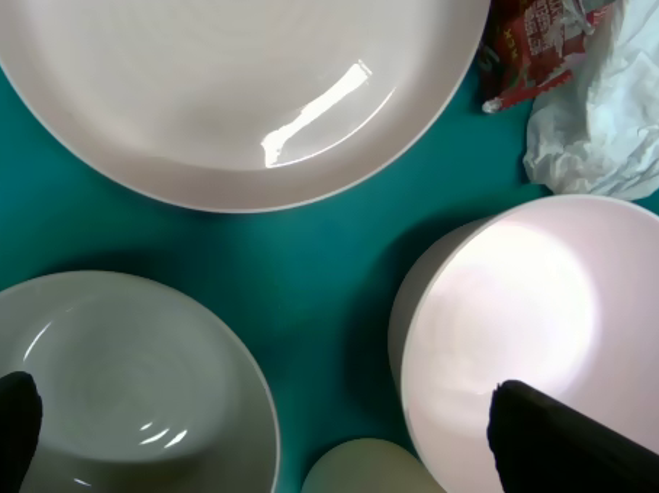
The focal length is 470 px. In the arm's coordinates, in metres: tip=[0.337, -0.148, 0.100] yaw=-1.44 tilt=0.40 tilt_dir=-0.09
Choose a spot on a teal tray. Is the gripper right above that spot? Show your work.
Teal tray: at (296, 270)
Spot straight below the gripper: (242, 298)
Error right in the picture ≈ 0.022 m
Error up in the picture ≈ 0.012 m
Picture right, in the arm's axes = (cos(yaw), sin(yaw)) = (cos(-1.44), sin(-1.44)) = (0.130, -0.991)
Picture up, in the arm's axes = (-sin(yaw), cos(yaw)) = (0.991, 0.130)
Move = error right × picture right + error up × picture up = 0.022 × (0.130, -0.991) + 0.012 × (0.991, 0.130) = (0.015, -0.020) m
Target = tip + move = (0.337, -0.148) + (0.015, -0.020) = (0.352, -0.168) m
Distance to move = √(0.015² + (-0.020)²) = 0.025 m
Lined up (within 0.02 m)? 0.025 ≥ 0.02, so no
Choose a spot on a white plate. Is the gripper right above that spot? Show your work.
White plate: at (238, 87)
Spot straight below the gripper: (242, 298)
Error right in the picture ≈ -0.002 m
Error up in the picture ≈ 0.086 m
Picture right, in the arm's axes = (cos(yaw), sin(yaw)) = (cos(-1.44), sin(-1.44)) = (0.130, -0.991)
Picture up, in the arm's axes = (-sin(yaw), cos(yaw)) = (0.991, 0.130)
Move = error right × picture right + error up × picture up = -0.002 × (0.130, -0.991) + 0.086 × (0.991, 0.130) = (0.085, 0.013) m
Target = tip + move = (0.337, -0.148) + (0.085, 0.013) = (0.422, -0.135) m
Distance to move = √(0.085² + 0.013²) = 0.086 m
Lined up (within 0.02 m)? 0.086 ≥ 0.02, so no
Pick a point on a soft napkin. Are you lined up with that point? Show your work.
Soft napkin: at (611, 125)
Spot straight below the gripper: (242, 298)
Error right in the picture ≈ 0.135 m
Error up in the picture ≈ 0.070 m
Picture right, in the arm's axes = (cos(yaw), sin(yaw)) = (cos(-1.44), sin(-1.44)) = (0.130, -0.991)
Picture up, in the arm's axes = (-sin(yaw), cos(yaw)) = (0.991, 0.130)
Move = error right × picture right + error up × picture up = 0.135 × (0.130, -0.991) + 0.070 × (0.991, 0.130) = (0.087, -0.125) m
Target = tip + move = (0.337, -0.148) + (0.087, -0.125) = (0.424, -0.273) m
Distance to move = √(0.087² + (-0.125)²) = 0.152 m
Lined up (within 0.02 m)? 0.152 ≥ 0.02, so no
